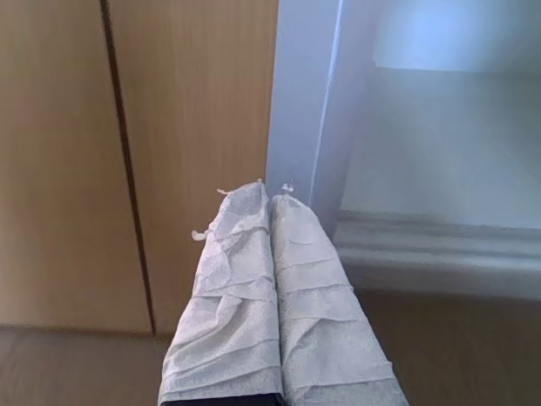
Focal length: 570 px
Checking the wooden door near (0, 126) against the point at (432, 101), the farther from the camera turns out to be the point at (432, 101).
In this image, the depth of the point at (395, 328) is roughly 929 mm.
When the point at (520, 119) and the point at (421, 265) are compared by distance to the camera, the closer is the point at (421, 265).
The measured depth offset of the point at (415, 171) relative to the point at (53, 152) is 485 mm.
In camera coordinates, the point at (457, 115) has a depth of 1225 mm.
